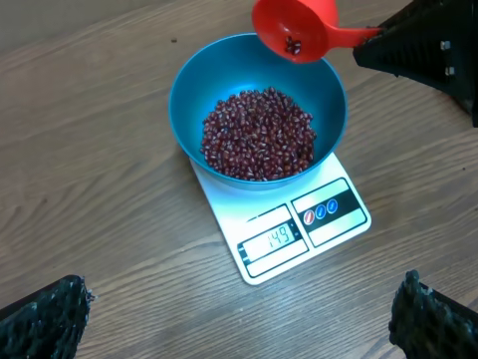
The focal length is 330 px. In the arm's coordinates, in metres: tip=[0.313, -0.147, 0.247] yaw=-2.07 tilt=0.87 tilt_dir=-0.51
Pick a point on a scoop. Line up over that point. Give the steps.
Scoop: pixel (300, 19)
Going straight down, the gripper lands at: (242, 315)
Error right in the image: about 0.039 m
Error up in the image: about 0.191 m
Image right, in the arm's axes = (cos(yaw), sin(yaw)) = (cos(-2.07), sin(-2.07)) = (-0.479, -0.878)
Image up, in the arm's axes = (-sin(yaw), cos(yaw)) = (0.878, -0.479)
Move = error right * image right + error up * image up = 0.039 * (-0.479, -0.878) + 0.191 * (0.878, -0.479) = (0.149, -0.126) m
New position = tip + move = (0.313, -0.147) + (0.149, -0.126) = (0.462, -0.273) m
Length of the move = sqrt(0.149^2 + (-0.126)^2) = 0.195 m
Lined up before moving (within 0.02 m)? 0.195 >= 0.02, so no
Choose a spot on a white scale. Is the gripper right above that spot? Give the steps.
White scale: pixel (285, 223)
Going straight down, the gripper lands at: (242, 315)
Error right in the image: about 0.044 m
Error up in the image: about 0.090 m
Image right, in the arm's axes = (cos(yaw), sin(yaw)) = (cos(-2.07), sin(-2.07)) = (-0.479, -0.878)
Image up, in the arm's axes = (-sin(yaw), cos(yaw)) = (0.878, -0.479)
Move = error right * image right + error up * image up = 0.044 * (-0.479, -0.878) + 0.090 * (0.878, -0.479) = (0.058, -0.082) m
New position = tip + move = (0.313, -0.147) + (0.058, -0.082) = (0.371, -0.229) m
Length of the move = sqrt(0.058^2 + (-0.082)^2) = 0.100 m
Lined up (within 0.02 m)? 0.100 >= 0.02, so no
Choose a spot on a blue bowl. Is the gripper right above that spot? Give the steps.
Blue bowl: pixel (234, 66)
Going straight down, the gripper lands at: (242, 315)
Error right in the image: about -0.012 m
Error up in the image: about 0.253 m
Image right, in the arm's axes = (cos(yaw), sin(yaw)) = (cos(-2.07), sin(-2.07)) = (-0.479, -0.878)
Image up, in the arm's axes = (-sin(yaw), cos(yaw)) = (0.878, -0.479)
Move = error right * image right + error up * image up = -0.012 * (-0.479, -0.878) + 0.253 * (0.878, -0.479) = (0.228, -0.111) m
New position = tip + move = (0.313, -0.147) + (0.228, -0.111) = (0.541, -0.258) m
Length of the move = sqrt(0.228^2 + (-0.111)^2) = 0.254 m
Lined up (within 0.02 m)? 0.254 >= 0.02, so no
